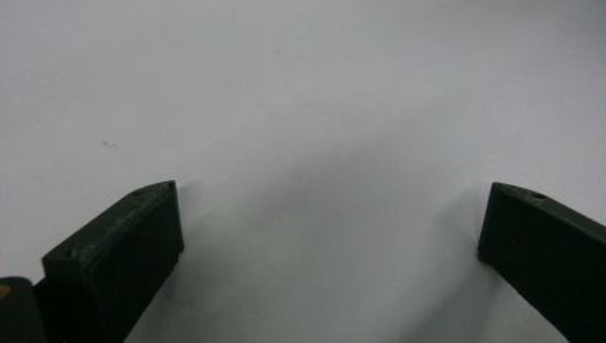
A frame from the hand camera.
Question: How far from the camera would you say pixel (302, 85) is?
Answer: 12.8 centimeters

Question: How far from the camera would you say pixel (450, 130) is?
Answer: 11.8 centimeters

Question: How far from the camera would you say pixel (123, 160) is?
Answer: 11.4 centimeters

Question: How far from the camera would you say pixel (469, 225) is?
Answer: 10.3 centimeters

